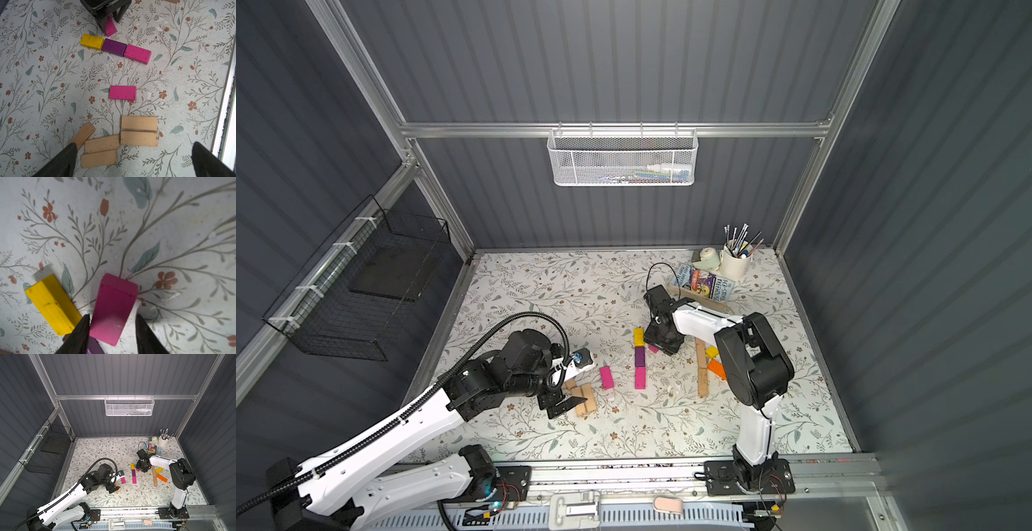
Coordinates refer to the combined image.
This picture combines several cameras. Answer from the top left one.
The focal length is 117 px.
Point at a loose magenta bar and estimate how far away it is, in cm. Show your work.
Pixel: (122, 92)
Endpoints: (109, 91), (136, 93)
Span in the image = √((136 − 109)² + (93 − 91)²) = 27 px
Real span ≈ 6.1 cm
Depth = focal length × real span / span in the image = 117 × 6.1 / 27 = 26.4 cm
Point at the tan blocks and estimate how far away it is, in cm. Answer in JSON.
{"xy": [139, 133], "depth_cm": 23.8}
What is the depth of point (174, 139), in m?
0.24
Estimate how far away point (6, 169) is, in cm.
27.8
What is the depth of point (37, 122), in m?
0.29
